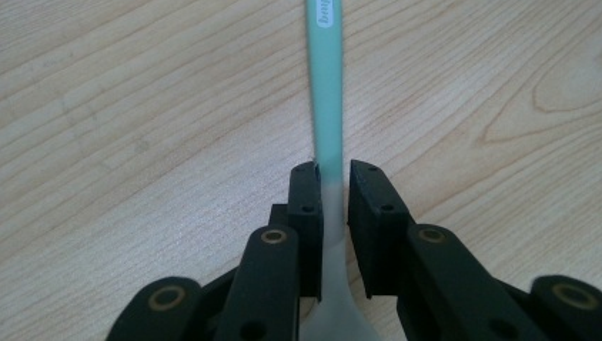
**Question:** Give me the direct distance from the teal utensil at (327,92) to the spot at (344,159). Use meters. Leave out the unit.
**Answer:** 0.028

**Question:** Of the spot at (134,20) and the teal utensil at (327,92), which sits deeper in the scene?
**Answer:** spot at (134,20)

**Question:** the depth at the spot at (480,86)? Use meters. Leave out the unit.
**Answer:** 0.128

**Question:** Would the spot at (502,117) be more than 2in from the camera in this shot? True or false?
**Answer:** true

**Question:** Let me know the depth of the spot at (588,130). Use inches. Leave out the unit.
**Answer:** 4.9

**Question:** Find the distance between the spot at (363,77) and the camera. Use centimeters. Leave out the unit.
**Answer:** 12.9

